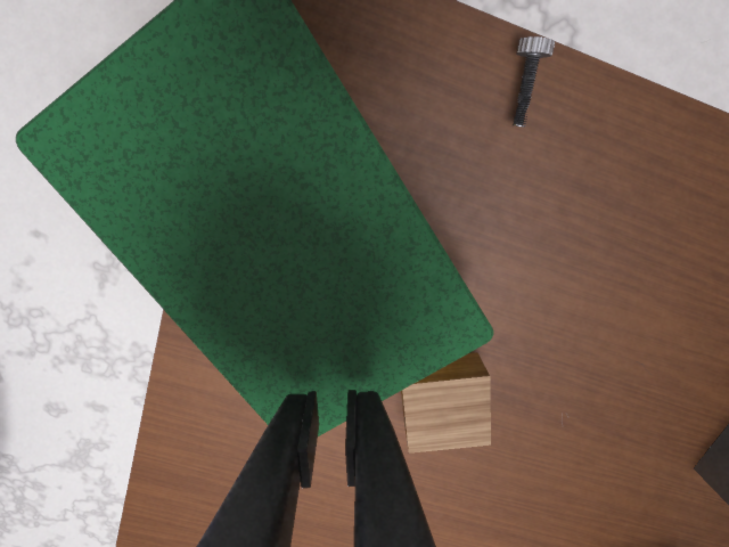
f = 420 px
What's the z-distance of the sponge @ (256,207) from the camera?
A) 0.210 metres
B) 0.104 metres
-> B
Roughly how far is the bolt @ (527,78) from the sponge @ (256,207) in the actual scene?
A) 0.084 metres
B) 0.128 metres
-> A
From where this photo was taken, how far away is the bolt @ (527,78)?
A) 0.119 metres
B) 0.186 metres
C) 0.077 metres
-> A
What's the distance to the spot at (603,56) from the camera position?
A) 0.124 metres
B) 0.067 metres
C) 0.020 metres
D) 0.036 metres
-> A
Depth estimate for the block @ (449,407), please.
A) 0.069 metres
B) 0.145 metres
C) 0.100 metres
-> B
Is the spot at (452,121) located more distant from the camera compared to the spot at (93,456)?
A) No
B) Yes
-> A
